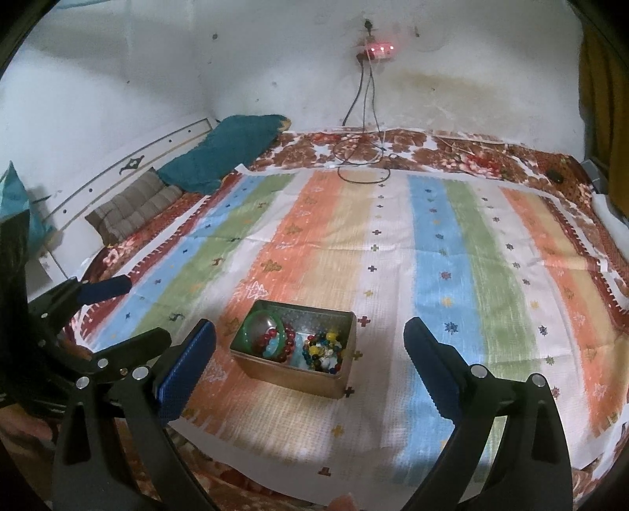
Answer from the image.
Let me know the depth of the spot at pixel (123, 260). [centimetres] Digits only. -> 55.0
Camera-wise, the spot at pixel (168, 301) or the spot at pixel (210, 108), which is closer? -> spot at pixel (168, 301)
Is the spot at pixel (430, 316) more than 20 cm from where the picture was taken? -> Yes.
